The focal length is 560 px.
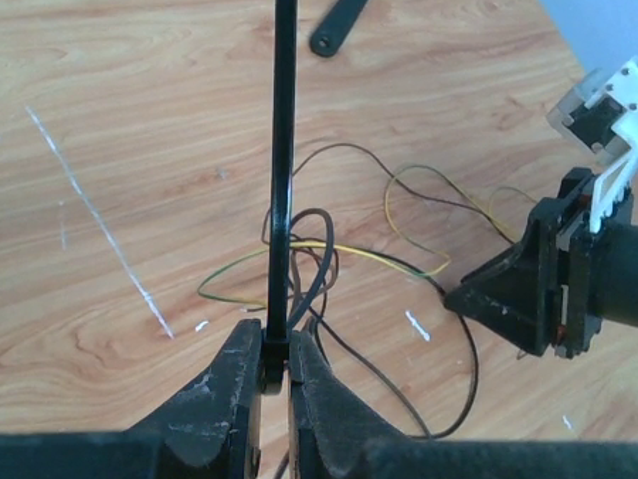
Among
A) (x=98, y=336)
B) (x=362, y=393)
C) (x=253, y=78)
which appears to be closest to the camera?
(x=98, y=336)

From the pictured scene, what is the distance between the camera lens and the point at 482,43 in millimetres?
573

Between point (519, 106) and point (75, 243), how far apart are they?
1.426 feet

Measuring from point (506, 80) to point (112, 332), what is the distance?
45.0cm

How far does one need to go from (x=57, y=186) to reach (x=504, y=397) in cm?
33.5

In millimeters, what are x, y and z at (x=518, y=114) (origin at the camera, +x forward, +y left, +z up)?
(552, -190, 120)

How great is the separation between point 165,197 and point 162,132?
0.049m

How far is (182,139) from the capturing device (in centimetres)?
37.2

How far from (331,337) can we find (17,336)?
187 millimetres

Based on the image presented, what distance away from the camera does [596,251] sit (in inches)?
11.93

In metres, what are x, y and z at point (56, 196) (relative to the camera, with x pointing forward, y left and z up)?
(0.317, 0.155, 0.026)

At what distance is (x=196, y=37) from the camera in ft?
1.353

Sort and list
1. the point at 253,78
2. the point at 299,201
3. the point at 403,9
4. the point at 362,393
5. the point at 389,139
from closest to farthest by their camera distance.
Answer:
the point at 362,393, the point at 299,201, the point at 253,78, the point at 389,139, the point at 403,9

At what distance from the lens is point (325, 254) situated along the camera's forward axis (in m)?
0.362

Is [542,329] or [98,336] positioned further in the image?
[542,329]

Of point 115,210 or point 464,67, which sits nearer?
point 115,210

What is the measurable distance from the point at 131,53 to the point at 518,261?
0.289 m

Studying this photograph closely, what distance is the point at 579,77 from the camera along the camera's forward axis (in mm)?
627

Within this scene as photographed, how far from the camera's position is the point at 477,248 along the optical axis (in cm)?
45.4

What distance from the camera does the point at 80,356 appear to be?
0.287 metres

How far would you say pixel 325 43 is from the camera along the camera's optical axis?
46.9cm

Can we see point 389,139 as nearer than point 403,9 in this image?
Yes

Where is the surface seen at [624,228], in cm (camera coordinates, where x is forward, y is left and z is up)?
(31.8, -16.8, 0.5)
